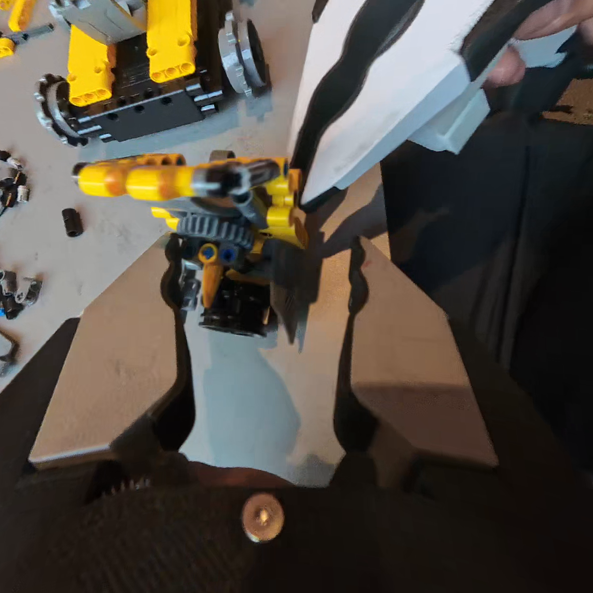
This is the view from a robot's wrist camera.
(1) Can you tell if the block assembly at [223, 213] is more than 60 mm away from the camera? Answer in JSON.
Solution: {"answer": true}
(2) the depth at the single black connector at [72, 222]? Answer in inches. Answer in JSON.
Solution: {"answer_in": 7.7}
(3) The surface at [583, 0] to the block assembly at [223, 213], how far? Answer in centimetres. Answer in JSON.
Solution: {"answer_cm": 13.2}
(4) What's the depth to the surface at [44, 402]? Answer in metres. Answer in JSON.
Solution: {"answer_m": 0.067}
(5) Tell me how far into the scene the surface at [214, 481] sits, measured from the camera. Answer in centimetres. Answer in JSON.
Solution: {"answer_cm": 15.6}
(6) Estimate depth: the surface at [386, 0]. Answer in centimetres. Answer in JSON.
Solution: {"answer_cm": 11.7}
